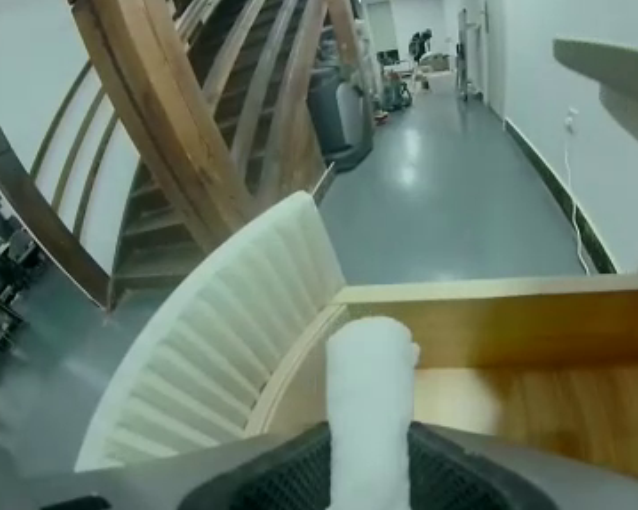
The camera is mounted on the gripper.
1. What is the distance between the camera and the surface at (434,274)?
956mm.
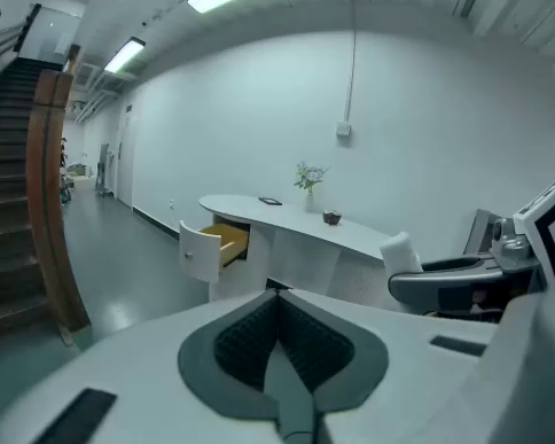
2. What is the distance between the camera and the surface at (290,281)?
1360mm.
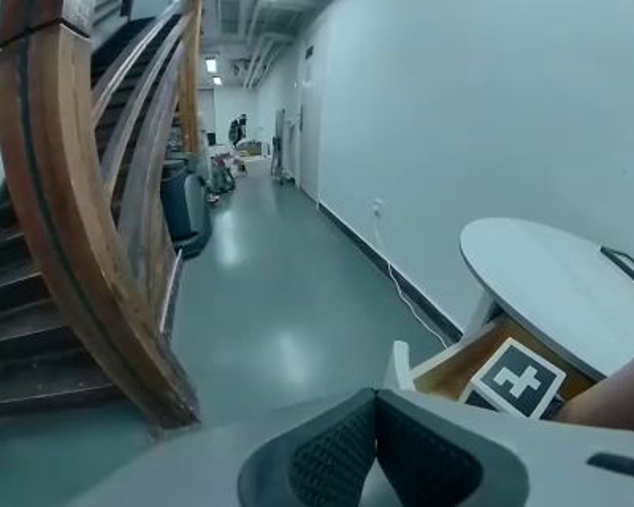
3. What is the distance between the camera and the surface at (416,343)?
1047mm.
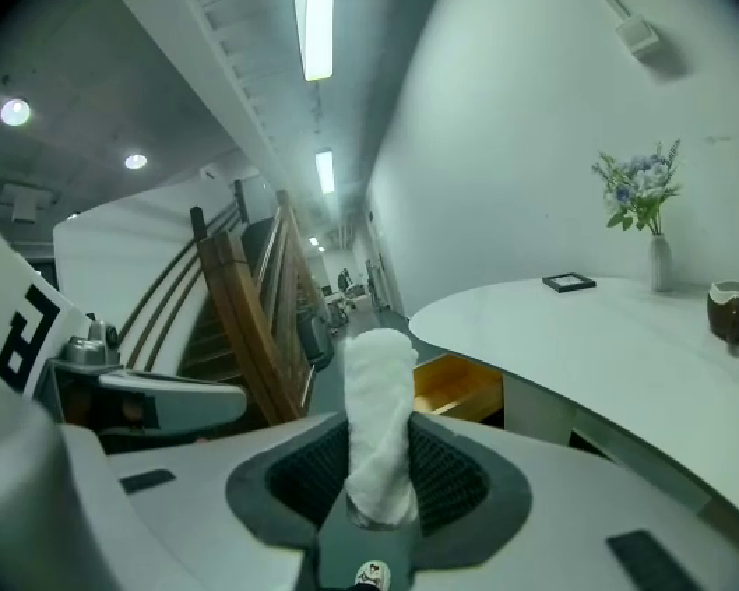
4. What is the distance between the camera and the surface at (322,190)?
2919mm.
